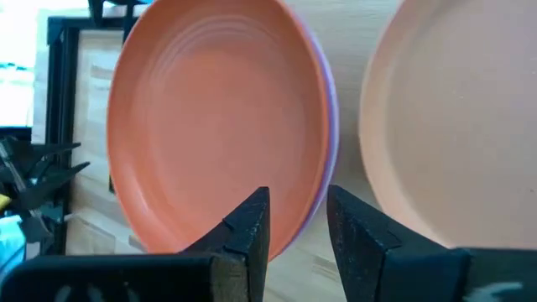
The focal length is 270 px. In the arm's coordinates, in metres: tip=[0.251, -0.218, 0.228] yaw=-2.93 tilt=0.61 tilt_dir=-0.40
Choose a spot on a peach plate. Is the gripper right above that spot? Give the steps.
Peach plate: pixel (453, 126)
Spot straight below the gripper: (384, 164)
Offset right in the image ≈ 0.057 m
Offset up in the image ≈ 0.032 m
Image right, in the arm's axes = (cos(yaw), sin(yaw)) = (cos(-2.93), sin(-2.93)) = (-0.978, -0.210)
Image up, in the arm's axes = (-sin(yaw), cos(yaw)) = (0.210, -0.978)
Move = offset right × image right + offset up × image up = 0.057 × (-0.978, -0.210) + 0.032 × (0.210, -0.978) = (-0.049, -0.043) m
New position = tip + move = (0.251, -0.218) + (-0.049, -0.043) = (0.202, -0.261) m
Distance to move = √((-0.049)² + (-0.043)²) = 0.065 m
Lined up (within 0.02 m)? 0.065 ≥ 0.02, so no
